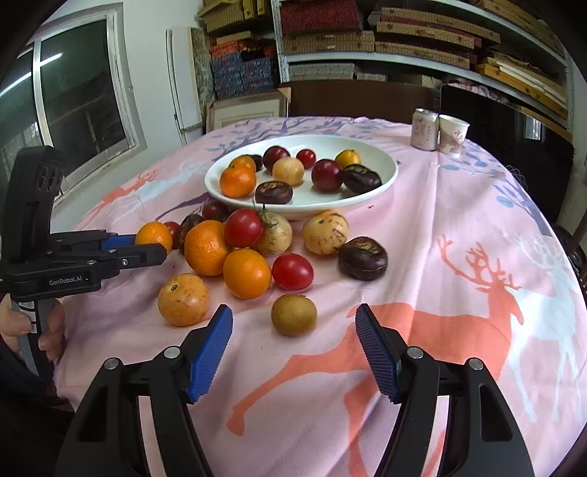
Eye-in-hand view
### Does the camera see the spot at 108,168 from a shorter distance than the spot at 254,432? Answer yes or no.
no

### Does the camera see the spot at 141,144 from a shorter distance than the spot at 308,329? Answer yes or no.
no

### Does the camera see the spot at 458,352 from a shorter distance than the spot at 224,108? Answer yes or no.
yes

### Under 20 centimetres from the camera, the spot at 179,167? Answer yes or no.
no

